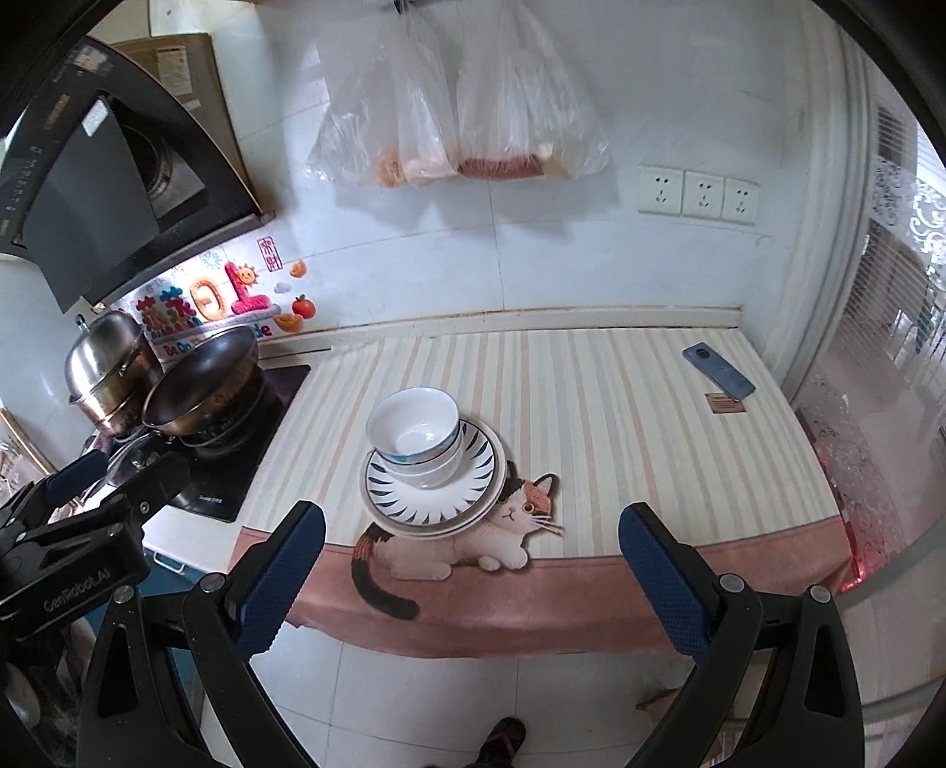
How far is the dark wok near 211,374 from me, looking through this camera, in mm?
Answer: I'd estimate 652 millimetres.
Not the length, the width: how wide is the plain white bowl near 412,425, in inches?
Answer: My estimate is 4.4 inches.
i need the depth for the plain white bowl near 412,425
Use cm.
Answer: The depth is 47.0 centimetres.
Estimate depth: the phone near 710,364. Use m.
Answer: Maybe 0.576 metres.
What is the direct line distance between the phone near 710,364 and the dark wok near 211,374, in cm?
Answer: It's about 102.2 centimetres.
